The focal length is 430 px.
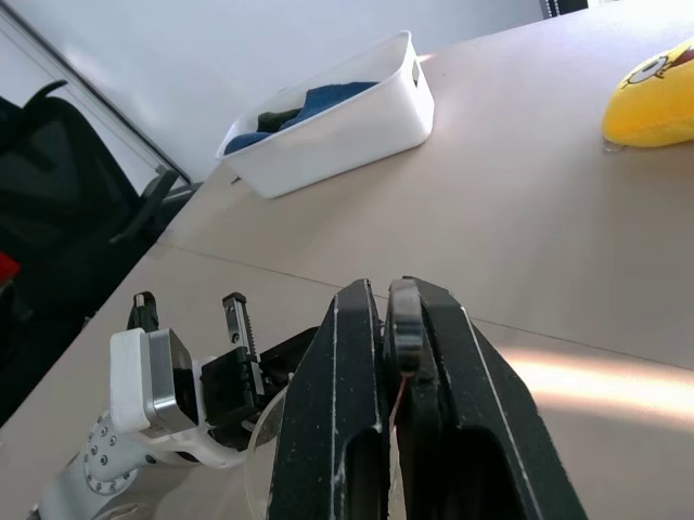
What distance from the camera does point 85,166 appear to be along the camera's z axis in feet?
3.29

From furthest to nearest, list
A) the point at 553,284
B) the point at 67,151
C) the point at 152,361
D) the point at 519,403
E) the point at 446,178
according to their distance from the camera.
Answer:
the point at 67,151 → the point at 446,178 → the point at 553,284 → the point at 152,361 → the point at 519,403

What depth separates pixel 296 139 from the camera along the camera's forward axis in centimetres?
45.4

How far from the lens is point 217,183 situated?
0.73m

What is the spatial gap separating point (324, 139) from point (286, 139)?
0.141 feet

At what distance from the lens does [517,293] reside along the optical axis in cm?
28.3

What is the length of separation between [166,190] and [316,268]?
69.0 centimetres

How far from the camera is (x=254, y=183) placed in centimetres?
52.9

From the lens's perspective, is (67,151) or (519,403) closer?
(519,403)

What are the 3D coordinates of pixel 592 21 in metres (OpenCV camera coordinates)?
(0.252, -0.240, 0.424)

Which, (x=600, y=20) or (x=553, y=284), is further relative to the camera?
(x=600, y=20)

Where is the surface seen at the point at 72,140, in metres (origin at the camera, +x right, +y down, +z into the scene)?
(-0.618, -0.275, 0.972)

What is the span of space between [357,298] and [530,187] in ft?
0.97

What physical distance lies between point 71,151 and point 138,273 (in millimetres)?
510

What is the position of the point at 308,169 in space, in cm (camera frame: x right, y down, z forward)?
(-3.7, -10.3, 48.7)

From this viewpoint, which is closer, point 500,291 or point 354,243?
point 500,291

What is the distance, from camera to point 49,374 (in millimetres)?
622

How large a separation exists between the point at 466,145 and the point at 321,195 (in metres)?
0.17

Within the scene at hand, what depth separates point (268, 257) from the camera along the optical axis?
48.1 cm

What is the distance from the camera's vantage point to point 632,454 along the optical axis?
19.9 cm

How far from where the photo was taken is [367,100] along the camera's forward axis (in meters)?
0.40

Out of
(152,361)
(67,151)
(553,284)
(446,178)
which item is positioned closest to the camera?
(152,361)

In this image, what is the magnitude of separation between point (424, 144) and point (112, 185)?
86.1 cm
